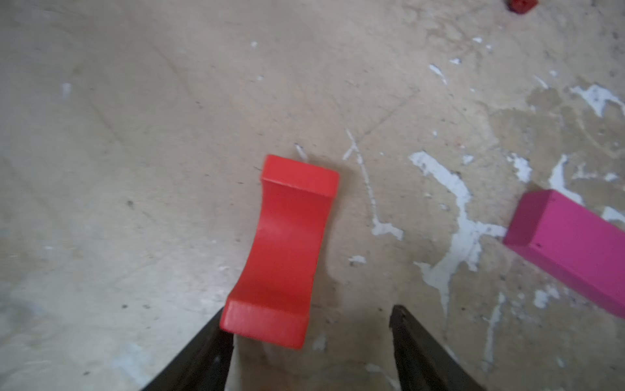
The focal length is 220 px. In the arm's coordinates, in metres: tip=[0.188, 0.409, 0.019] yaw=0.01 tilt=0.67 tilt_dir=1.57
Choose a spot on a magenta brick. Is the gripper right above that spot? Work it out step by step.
Magenta brick: pixel (572, 250)
Going straight down, the gripper lands at: (309, 313)
Offset right in the picture ≈ 0.116 m
Offset up in the picture ≈ 0.027 m
Picture right, in the arm's axes = (cos(yaw), sin(yaw)) = (cos(0.01), sin(0.01)) = (1.000, 0.010)
Picture up, in the arm's axes = (-sin(yaw), cos(yaw)) = (-0.010, 1.000)
Move = offset right × picture right + offset up × picture up = 0.116 × (1.000, 0.010) + 0.027 × (-0.010, 1.000) = (0.116, 0.028) m
Target = tip + move = (0.188, 0.409) + (0.116, 0.028) = (0.304, 0.437) m
Distance to move = √(0.116² + 0.028²) = 0.119 m
Lined up (within 0.02 m)? 0.119 ≥ 0.02, so no
